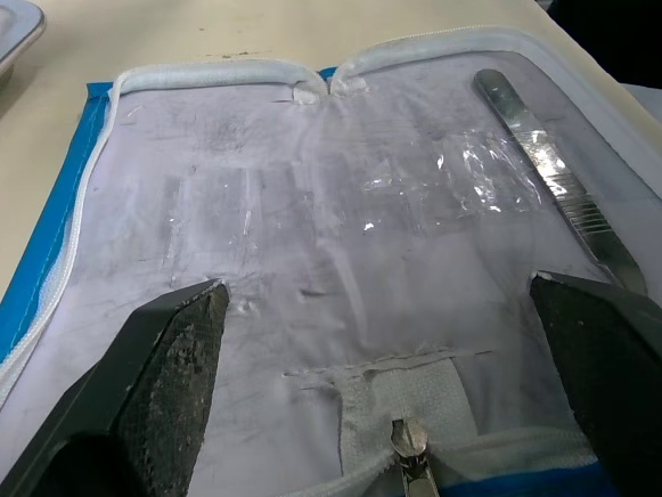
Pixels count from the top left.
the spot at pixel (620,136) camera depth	13.7 cm
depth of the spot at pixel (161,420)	6.6 cm
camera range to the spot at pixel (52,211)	13.8 cm
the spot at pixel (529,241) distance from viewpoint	11.4 cm
